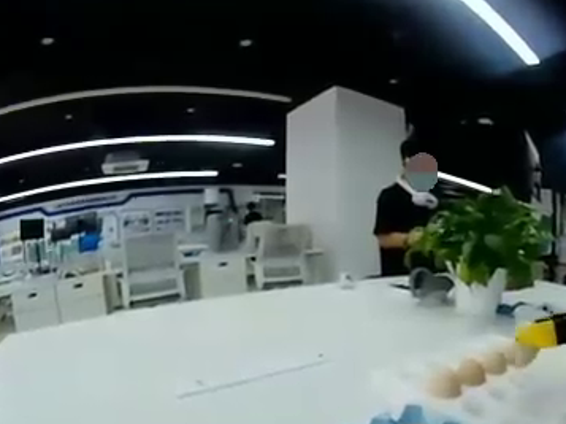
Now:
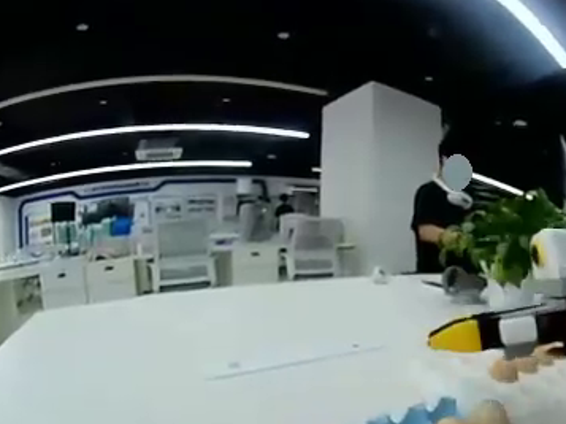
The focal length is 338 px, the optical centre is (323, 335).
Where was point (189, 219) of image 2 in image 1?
[157, 232]
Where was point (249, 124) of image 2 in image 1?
[215, 134]
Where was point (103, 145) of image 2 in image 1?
[71, 159]
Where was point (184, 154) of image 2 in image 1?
[151, 166]
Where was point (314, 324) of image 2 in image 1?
[280, 335]
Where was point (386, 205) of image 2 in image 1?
[352, 209]
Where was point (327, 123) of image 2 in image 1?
[291, 129]
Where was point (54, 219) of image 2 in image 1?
[24, 237]
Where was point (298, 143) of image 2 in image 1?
[264, 151]
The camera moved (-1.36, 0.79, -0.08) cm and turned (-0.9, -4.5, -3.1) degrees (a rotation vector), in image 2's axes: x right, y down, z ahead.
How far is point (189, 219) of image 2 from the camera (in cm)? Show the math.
Same point in image 1: (157, 232)
Lens distortion: too large to triangulate
Depth: about 219.3 cm
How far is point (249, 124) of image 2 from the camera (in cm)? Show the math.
Same point in image 1: (215, 134)
Lens distortion: too large to triangulate
Depth: about 420.2 cm
